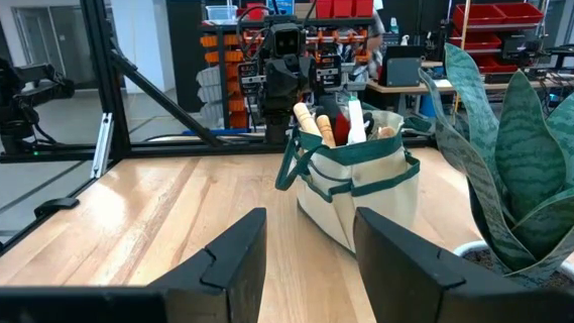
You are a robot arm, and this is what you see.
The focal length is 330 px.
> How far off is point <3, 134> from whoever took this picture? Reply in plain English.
Relative to the camera, point <3, 134> sits at a depth of 0.72 m.
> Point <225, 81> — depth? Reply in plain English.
Looking through the camera, point <225, 81> is about 2.70 m away.
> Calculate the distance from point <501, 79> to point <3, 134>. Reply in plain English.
The vector from point <501, 79> to point <3, 134> has a length of 2.72 m.
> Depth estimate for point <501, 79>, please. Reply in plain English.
In this image, the depth of point <501, 79> is roughly 2.32 m.
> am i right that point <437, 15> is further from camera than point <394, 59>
Yep
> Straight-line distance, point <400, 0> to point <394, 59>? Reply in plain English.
distance from point <400, 0> to point <394, 59> is roughly 2.37 m
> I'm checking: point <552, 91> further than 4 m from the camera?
Nope
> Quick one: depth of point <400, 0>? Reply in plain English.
Measured from the camera, point <400, 0> is 4.00 m away.
